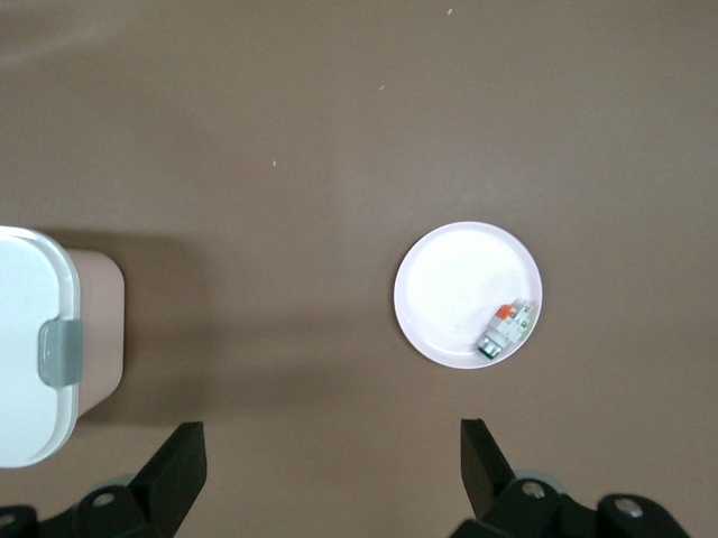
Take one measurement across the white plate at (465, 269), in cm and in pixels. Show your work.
Real size ≈ 18.5 cm
Edges: (394, 295), (541, 295)
Size in pixels = 541 - 394 = 147 px
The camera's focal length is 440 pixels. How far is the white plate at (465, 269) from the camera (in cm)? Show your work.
Depth = focal length · real size / size in pixels = 440 · 18.5 / 147 = 55.4 cm
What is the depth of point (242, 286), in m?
0.568
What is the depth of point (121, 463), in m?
0.580
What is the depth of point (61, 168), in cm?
56.9
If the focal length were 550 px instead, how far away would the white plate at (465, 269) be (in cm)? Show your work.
Depth = focal length · real size / size in pixels = 550 · 18.5 / 147 = 69.2 cm
